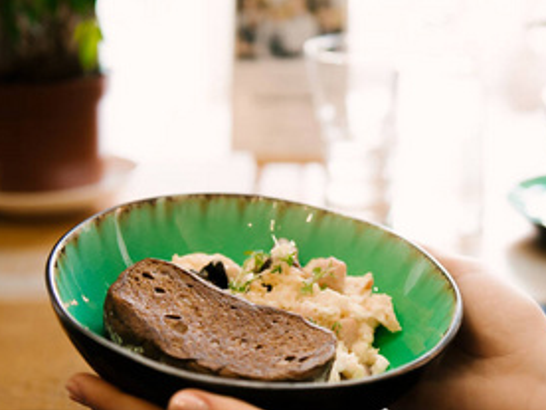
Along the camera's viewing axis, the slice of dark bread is 65.2 cm out.
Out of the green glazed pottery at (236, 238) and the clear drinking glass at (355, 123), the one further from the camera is the clear drinking glass.
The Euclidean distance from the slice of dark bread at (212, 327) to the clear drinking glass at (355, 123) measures 33.7 cm.
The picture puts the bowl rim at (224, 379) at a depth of 59.3 cm.
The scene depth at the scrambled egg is 69.0 cm.
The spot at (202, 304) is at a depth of 66.7 cm.
